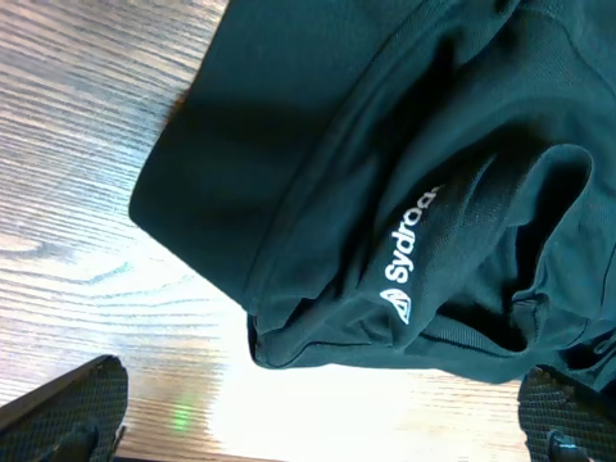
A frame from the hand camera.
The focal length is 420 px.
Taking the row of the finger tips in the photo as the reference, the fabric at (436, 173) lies above it.
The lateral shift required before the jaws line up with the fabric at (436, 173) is 4 cm to the right.
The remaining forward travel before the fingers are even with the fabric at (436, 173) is 7 cm.
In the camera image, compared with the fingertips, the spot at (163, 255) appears higher.
